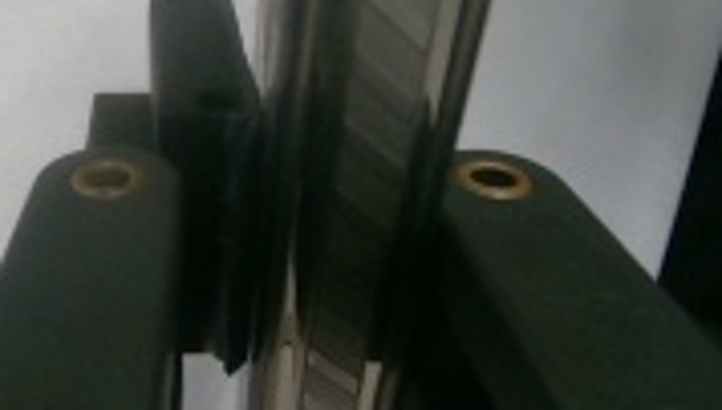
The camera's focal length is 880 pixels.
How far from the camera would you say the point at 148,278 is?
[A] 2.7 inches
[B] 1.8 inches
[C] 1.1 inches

[A]

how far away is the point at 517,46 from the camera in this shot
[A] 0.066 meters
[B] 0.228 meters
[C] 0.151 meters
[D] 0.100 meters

[B]

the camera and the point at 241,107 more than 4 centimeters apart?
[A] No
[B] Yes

[B]

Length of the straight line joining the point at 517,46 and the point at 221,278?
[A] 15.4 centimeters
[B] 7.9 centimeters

[A]

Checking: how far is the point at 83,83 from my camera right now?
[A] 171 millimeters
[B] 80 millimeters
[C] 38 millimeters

[A]

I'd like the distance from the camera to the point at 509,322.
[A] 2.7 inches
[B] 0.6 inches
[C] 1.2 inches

[A]

